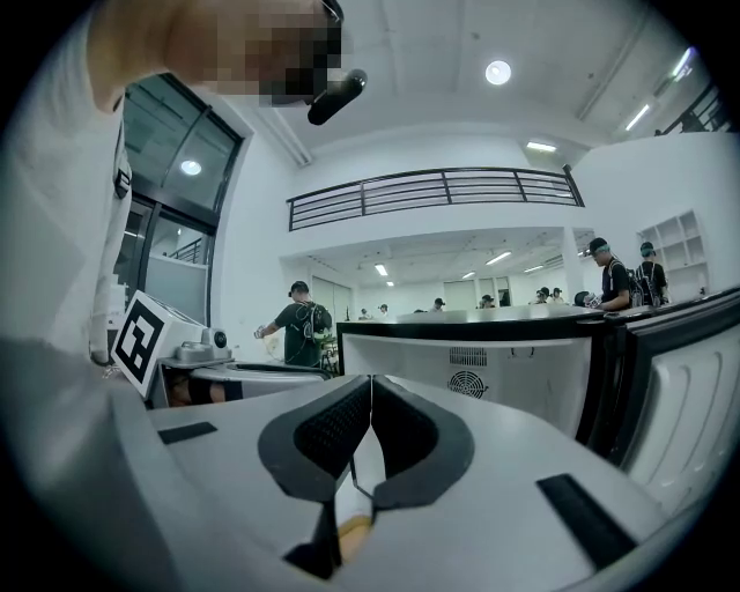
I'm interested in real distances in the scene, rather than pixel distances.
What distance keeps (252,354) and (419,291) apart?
13.062 feet

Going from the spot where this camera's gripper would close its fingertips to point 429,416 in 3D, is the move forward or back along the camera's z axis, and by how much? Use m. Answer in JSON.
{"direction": "back", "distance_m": 0.048}

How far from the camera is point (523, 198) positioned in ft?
7.40

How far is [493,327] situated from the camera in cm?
16.6

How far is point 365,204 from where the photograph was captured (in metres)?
2.93

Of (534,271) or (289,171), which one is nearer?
(289,171)

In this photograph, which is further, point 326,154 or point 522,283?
point 522,283

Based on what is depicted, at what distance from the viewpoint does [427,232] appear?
2524 mm

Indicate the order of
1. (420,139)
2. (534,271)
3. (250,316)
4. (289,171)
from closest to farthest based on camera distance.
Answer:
(250,316) → (420,139) → (289,171) → (534,271)

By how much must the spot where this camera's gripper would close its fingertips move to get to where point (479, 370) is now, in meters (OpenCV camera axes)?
(0.249, 0.123, 0.234)

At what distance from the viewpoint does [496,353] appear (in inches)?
12.60

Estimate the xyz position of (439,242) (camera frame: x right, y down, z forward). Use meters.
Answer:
(1.268, -0.942, 3.084)

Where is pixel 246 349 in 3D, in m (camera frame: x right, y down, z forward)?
(-1.878, 0.859, 2.237)

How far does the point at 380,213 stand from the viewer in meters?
2.71

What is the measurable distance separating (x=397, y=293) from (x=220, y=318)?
393.6 centimetres

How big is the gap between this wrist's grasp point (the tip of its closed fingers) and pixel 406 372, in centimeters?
42.4

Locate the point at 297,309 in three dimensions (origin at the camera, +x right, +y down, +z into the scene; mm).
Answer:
(-803, 181, 1807)

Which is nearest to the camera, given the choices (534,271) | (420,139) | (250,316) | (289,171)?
(250,316)

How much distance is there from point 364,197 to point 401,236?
1087 millimetres

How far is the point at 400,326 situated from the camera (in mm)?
251

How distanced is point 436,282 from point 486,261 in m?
1.36

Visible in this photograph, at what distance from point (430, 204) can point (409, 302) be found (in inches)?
103.44

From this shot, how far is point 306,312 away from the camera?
71.27 inches

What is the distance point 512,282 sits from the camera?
402.7 cm

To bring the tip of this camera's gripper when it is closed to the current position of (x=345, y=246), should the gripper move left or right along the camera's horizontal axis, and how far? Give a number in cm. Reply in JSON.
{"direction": "left", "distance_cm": 45.2}

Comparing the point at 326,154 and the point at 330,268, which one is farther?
the point at 330,268

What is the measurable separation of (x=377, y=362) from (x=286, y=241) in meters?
3.40
